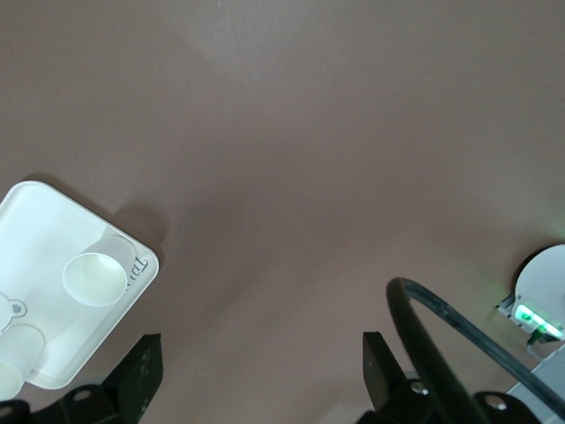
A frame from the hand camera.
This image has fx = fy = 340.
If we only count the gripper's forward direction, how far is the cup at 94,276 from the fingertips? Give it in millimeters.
312 millimeters more.

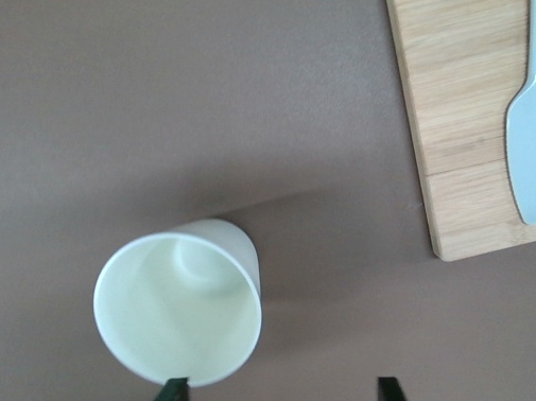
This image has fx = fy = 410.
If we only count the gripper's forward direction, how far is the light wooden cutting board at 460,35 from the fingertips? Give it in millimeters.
79 millimeters more.

